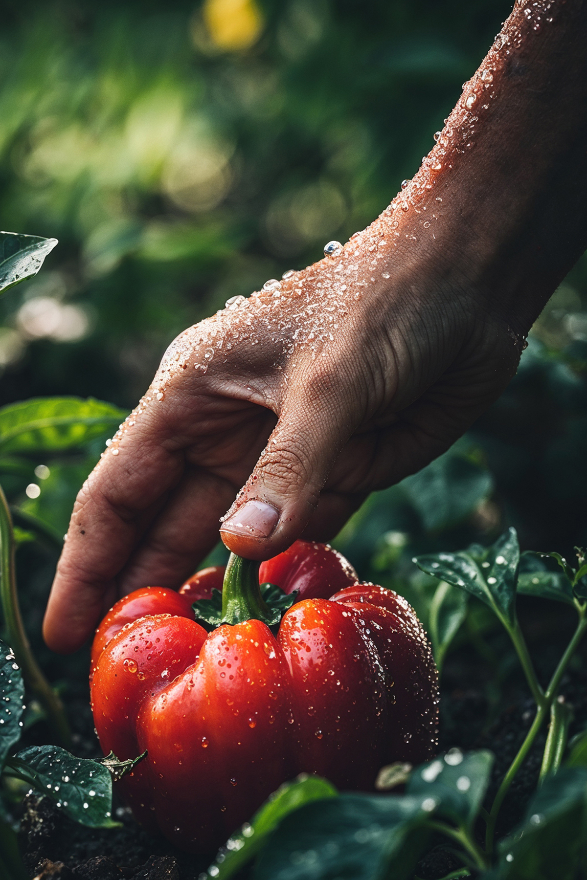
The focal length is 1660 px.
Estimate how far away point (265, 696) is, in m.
0.455
